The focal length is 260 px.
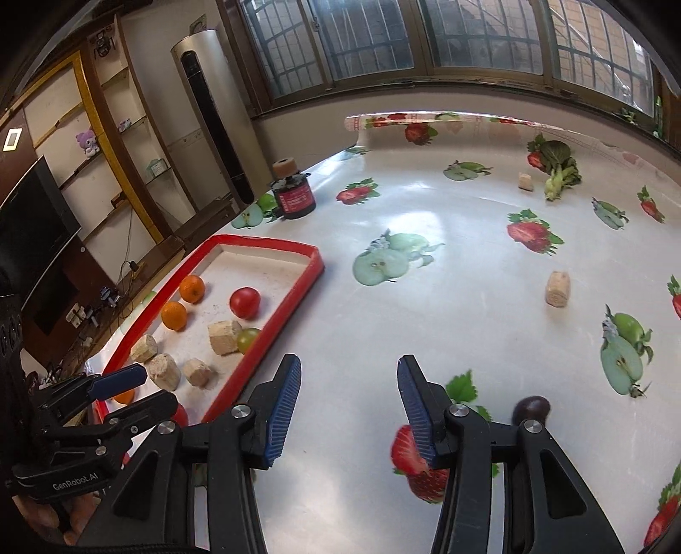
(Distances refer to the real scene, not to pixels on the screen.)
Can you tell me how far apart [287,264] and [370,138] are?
412 millimetres

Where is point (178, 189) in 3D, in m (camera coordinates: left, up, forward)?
(1.308, 0.802, 1.605)

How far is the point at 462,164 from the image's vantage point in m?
0.404

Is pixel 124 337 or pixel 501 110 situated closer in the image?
pixel 124 337

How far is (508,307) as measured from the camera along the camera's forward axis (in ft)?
0.644

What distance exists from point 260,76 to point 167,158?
948 mm

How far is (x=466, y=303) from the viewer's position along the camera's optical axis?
0.212 m

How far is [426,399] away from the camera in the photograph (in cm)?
8.4

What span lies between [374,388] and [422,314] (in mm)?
76

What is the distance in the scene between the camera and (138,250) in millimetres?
1549

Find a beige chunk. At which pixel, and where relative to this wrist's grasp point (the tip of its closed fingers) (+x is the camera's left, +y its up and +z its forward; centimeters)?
(559, 289), offset (-17.7, 4.0, 3.9)

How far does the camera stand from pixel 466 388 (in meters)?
0.165

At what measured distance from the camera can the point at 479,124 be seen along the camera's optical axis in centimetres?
38.6

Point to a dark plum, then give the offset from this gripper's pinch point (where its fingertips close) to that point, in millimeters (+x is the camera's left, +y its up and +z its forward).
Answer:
[531,409], offset (-113, -36, -8)

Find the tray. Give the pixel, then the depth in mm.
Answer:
[273,337], 224 mm

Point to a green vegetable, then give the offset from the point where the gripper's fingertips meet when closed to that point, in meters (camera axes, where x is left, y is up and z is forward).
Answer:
[558,179], offset (-0.317, 0.208, 0.142)

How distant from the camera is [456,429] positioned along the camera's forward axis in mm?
70

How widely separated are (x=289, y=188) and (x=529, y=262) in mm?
324

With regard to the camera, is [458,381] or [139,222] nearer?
[458,381]

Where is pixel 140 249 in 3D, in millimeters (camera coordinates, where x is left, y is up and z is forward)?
(1621, 342, 1566)

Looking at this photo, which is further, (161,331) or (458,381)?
(161,331)
